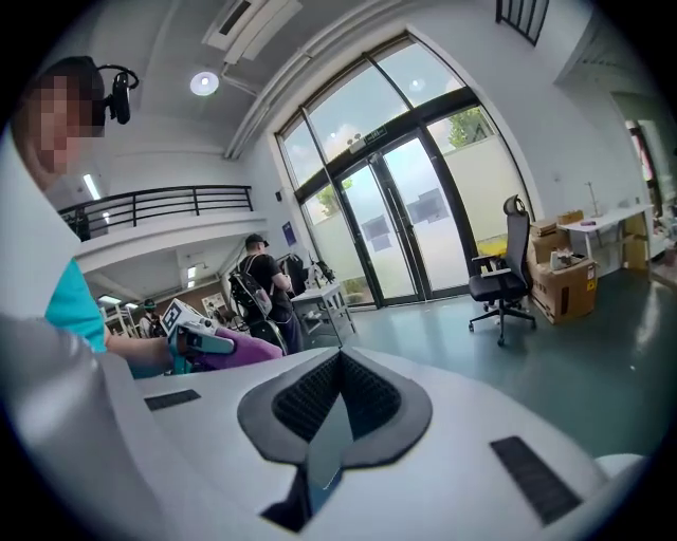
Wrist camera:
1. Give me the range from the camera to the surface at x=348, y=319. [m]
About 2.27 m.
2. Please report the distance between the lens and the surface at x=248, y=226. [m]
About 3.29 m.
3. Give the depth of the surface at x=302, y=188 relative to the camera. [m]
About 3.04 m.
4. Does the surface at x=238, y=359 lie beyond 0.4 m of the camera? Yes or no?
No.
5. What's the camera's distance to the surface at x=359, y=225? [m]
About 2.67 m.
